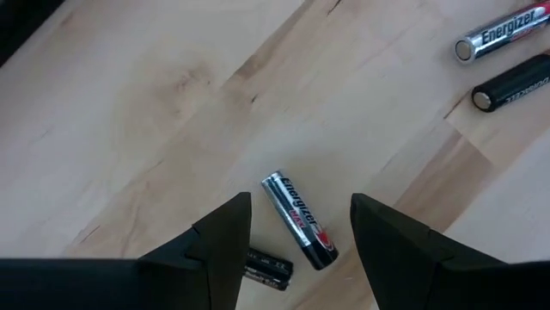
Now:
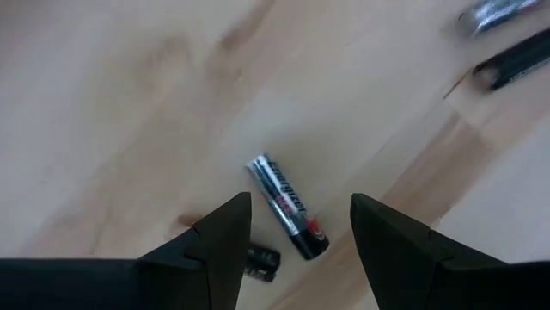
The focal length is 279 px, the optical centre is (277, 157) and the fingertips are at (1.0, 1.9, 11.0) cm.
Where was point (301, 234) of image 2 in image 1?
[312, 245]
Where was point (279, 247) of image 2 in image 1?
[292, 257]
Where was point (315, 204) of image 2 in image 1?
[325, 217]
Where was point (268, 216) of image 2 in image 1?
[281, 228]
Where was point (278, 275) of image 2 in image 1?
[291, 284]
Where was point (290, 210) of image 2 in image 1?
[301, 223]
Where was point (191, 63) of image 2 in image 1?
[211, 91]
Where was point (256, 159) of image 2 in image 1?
[270, 176]
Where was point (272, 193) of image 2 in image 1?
[286, 207]
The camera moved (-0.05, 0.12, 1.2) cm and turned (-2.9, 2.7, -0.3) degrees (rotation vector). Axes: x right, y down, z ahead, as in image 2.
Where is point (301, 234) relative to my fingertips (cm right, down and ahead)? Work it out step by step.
Same point in image 1: (312, 245)
Lens distortion: small
With the camera's turn undone = (312, 245) rotated by (2.9, -2.7, 0.3) degrees = (298, 229)
Parallax in y = 229 - 234 = -5 px, too small to triangulate
Estimated depth ≈ 11.9 cm
Right of the camera = (x - centre x) * depth / focal length = (301 - 277) * 11.9 / 279 = 1.0 cm
Down from the camera = (y - centre y) * depth / focal length = (234 - 157) * 11.9 / 279 = 3.3 cm
From the fingertips = (right, down, depth) - fingertips = (1.0, 3.3, 11.9) - (1.0, 1.9, 11.0) = (0.0, 1.4, 0.9) cm
Between the fingers? maybe
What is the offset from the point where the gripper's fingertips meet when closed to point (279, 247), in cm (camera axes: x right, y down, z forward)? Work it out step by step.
Same point in image 1: (292, 257)
Lens distortion: small
With the camera's turn undone = (292, 257) rotated by (2.9, -2.7, 0.3) degrees = (278, 241)
Parallax in y = 241 - 247 = -6 px, too small to triangulate
Estimated depth ≈ 13.0 cm
Right of the camera = (x - centre x) * depth / focal length = (279 - 277) * 13.0 / 279 = 0.1 cm
Down from the camera = (y - centre y) * depth / focal length = (247 - 157) * 13.0 / 279 = 4.2 cm
From the fingertips = (right, down, depth) - fingertips = (0.1, 4.2, 13.0) - (1.0, 1.9, 11.0) = (-0.9, 2.3, 2.0) cm
Between the fingers? no
